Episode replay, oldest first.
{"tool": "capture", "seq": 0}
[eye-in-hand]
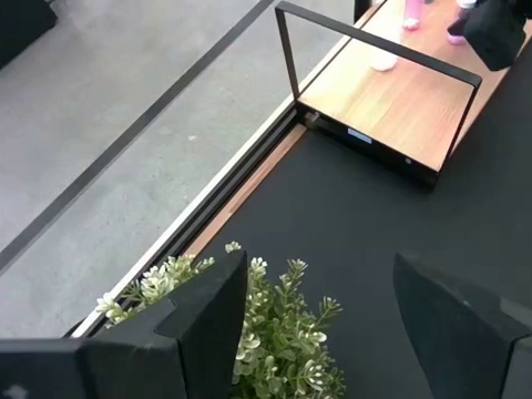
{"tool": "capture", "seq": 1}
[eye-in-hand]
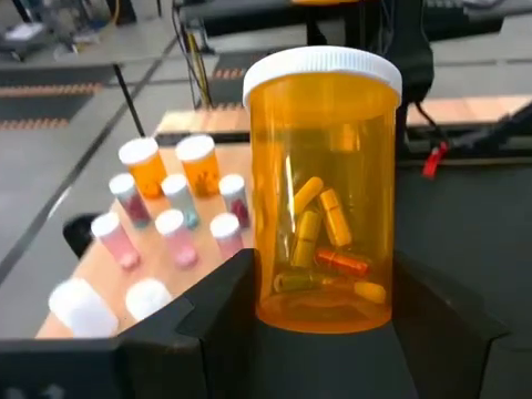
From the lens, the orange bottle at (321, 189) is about 9.0 centimeters away.
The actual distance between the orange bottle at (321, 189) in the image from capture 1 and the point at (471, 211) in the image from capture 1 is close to 42.3 centimeters.
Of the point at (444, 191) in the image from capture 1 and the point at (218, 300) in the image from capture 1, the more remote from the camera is the point at (444, 191) in the image from capture 1.
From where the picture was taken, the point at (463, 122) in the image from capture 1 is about 54.7 centimeters away.
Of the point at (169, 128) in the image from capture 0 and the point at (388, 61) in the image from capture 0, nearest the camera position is the point at (388, 61) in the image from capture 0.
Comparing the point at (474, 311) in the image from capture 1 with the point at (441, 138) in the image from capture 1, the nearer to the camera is the point at (474, 311) in the image from capture 1.
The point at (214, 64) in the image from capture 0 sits 184.1 centimeters from the camera.
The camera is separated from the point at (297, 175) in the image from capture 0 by 46.9 centimeters.
